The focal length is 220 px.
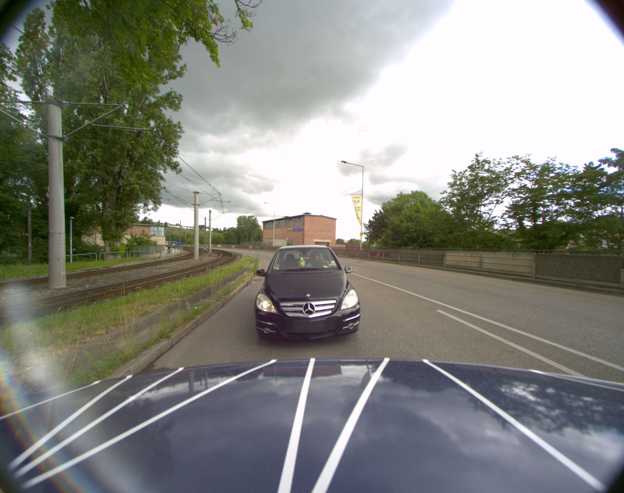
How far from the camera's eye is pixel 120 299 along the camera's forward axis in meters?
6.66

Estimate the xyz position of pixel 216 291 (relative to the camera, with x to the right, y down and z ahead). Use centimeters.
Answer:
(-302, 132, 681)

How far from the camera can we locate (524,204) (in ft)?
52.8

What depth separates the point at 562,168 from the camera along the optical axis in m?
13.6

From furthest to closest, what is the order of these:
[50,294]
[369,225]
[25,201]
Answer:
[369,225], [25,201], [50,294]

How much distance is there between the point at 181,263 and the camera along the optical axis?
59.4 feet

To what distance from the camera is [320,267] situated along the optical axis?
17.2ft

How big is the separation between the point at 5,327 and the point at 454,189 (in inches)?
885

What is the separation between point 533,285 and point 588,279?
4.16ft

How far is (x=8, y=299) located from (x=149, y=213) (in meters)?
19.3

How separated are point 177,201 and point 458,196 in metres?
24.7

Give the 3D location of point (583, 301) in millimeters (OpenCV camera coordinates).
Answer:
(7315, 1402, 5919)

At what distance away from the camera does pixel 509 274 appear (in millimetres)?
8949

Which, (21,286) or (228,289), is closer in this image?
(228,289)

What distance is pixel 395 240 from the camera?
26.4 meters

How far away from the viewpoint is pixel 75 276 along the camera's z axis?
11577 mm

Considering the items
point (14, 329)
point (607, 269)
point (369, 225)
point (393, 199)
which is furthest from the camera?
point (393, 199)

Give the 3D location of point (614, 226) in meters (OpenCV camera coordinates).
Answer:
(13.89, -1.01, 10.09)

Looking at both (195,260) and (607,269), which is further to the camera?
(195,260)

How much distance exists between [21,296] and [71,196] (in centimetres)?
2570

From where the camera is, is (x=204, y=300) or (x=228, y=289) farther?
(x=228, y=289)

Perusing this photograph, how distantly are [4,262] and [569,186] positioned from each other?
4000 centimetres

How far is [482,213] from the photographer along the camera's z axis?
62.2ft
